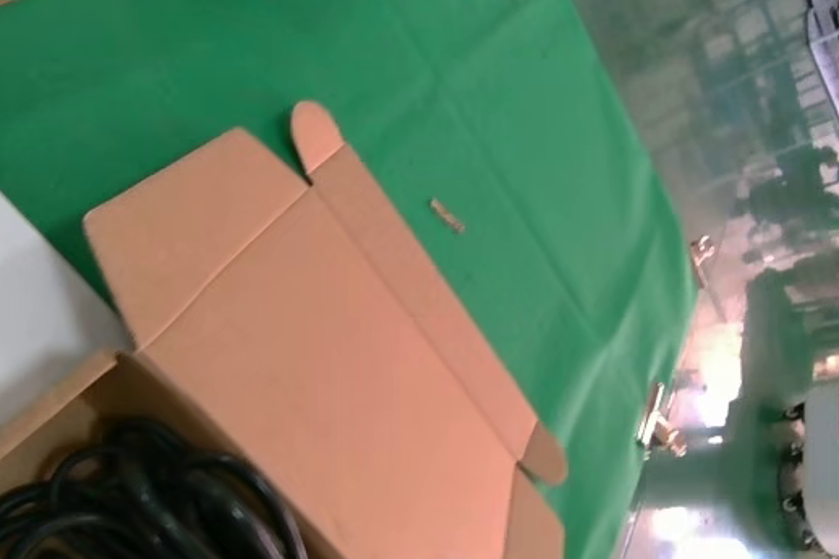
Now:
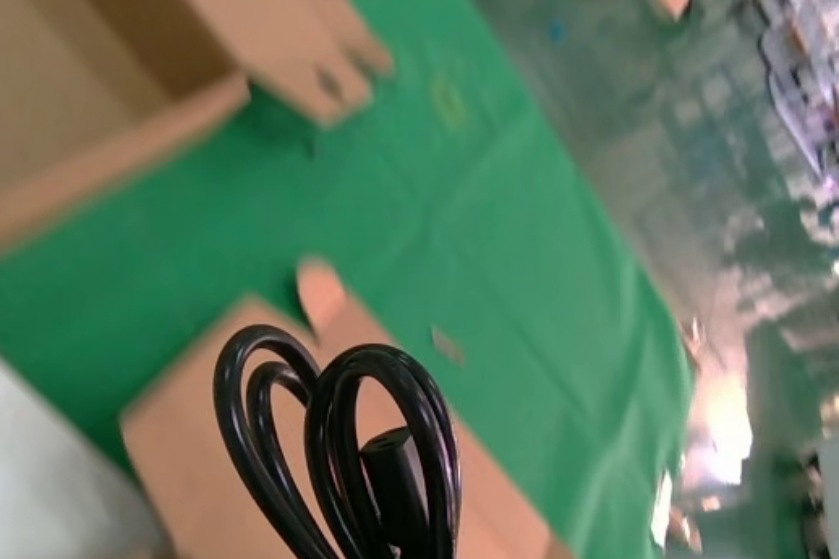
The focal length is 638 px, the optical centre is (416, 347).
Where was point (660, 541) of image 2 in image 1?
[644, 442]
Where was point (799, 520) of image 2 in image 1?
[777, 467]
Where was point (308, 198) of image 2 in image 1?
[307, 32]
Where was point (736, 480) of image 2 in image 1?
[720, 422]
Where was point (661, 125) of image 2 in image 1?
[690, 60]
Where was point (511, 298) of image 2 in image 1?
[517, 179]
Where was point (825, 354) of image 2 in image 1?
[824, 310]
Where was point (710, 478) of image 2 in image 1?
[695, 419]
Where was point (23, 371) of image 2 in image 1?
out of view
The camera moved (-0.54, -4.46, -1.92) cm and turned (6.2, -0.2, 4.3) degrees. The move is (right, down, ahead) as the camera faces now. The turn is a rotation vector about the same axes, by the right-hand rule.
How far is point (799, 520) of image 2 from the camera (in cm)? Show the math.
Match in image 1: (777, 467)
Lens distortion: small
With the camera's turn undone = (777, 467) rotated by (-6.2, 0.2, -4.3) degrees = (800, 512)
Shift in y = 512 - 520 = -8 px, too small to triangulate
Depth: about 314.6 cm
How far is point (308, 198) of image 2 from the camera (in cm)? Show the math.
Match in image 1: (307, 32)
Lens distortion: small
With the camera's turn undone = (307, 32) rotated by (-6.2, 0.2, -4.3) degrees = (294, 122)
Shift in y = 122 - 198 = -76 px
Pixels from centre = 122 - 347 = -225 px
Depth = (focal length * move down - pixels from centre * move ahead) / shift = (638 * (-4.46) - (-225) * (-1.92)) / (-76) = (-2845.48 - 432) / (-76) = -3277.48 / (-76) = 43.1 cm
